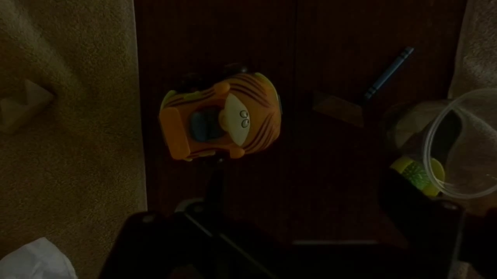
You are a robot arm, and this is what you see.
(1) Taking the orange toy car seen at (221,118) as reference, does the tan towel seen at (73,169) lie to the right or left of it in the picture?
Solution: left
(2) Can you confirm whether the orange toy car seen at (221,118) is narrower than 5 cm? Answer yes or no.
Solution: no
(3) Toward the orange toy car seen at (221,118), does the tan towel seen at (73,169) need to move up or down in the image?
Solution: up
